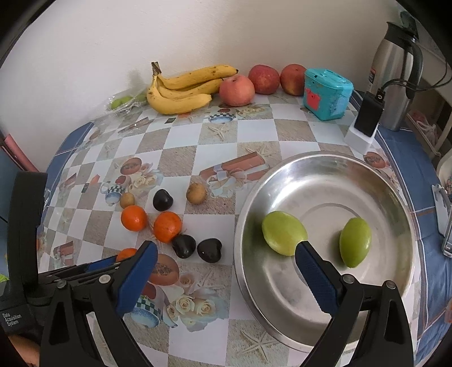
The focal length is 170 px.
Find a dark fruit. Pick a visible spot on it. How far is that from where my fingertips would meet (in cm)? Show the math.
Where the fingertips would meet: at (226, 241), depth ≈ 12.9 cm
Dark fruit: at (209, 249), depth ≈ 17.2 cm
Forward = object depth - fingertip depth = 17.2 - 12.9 = 4.3 cm
Right of the fingertips ≈ -1.7 cm
Down from the fingertips ≈ 2.0 cm
Distance = √(forward² + right² + down²) = √(4.3² + (-1.7)² + 2.0²) = 5.0 cm
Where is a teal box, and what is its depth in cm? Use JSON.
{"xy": [328, 91], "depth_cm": 21.4}
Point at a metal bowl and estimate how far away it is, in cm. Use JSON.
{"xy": [325, 189], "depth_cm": 20.0}
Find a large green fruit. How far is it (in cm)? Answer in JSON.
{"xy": [355, 237], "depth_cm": 13.6}
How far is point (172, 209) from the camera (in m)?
0.226
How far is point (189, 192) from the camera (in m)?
0.208
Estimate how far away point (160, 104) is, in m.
0.332
